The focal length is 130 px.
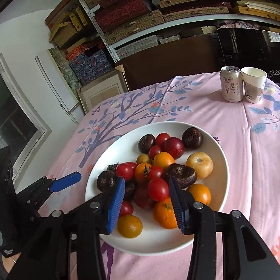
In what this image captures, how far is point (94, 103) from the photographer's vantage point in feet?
4.535

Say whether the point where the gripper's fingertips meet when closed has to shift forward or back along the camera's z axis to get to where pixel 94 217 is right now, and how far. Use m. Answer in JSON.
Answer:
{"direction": "back", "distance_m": 0.062}

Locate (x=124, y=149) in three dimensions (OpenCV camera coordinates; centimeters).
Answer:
(-3.5, 2.2, 30.3)

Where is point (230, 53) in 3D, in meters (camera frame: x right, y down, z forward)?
(0.629, -0.642, 0.630)

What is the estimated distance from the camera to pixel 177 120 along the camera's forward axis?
32.8 cm

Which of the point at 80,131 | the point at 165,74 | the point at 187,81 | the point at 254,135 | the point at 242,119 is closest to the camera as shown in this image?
the point at 254,135

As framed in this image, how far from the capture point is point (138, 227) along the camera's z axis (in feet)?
0.503

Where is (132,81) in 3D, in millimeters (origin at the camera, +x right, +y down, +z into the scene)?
(-76, -552, 1157)

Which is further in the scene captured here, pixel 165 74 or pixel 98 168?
pixel 165 74

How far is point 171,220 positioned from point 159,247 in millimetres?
42

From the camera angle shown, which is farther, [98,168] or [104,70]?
[104,70]

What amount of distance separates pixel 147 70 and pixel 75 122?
100.6cm

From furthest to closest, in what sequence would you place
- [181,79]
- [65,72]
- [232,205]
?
1. [65,72]
2. [181,79]
3. [232,205]

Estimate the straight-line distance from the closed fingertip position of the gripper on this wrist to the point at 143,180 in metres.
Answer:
0.075

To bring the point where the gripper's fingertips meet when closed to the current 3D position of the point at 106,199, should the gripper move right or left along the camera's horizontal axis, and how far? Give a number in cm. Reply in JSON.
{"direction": "left", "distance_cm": 3.3}

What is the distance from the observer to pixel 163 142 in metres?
0.249

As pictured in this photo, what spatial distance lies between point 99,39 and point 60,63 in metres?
0.534

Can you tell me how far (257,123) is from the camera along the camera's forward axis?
7.96 inches

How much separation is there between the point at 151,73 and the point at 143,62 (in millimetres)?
120

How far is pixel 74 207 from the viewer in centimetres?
26.5

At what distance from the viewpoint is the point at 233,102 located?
284 millimetres

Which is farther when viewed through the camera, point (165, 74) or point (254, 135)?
point (165, 74)

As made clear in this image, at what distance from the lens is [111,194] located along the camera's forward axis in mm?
91

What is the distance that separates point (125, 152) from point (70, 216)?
234 millimetres

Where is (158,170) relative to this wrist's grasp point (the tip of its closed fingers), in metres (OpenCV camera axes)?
(0.017, 0.001, 0.055)

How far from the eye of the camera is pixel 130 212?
0.594 ft

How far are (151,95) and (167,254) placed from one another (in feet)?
1.611
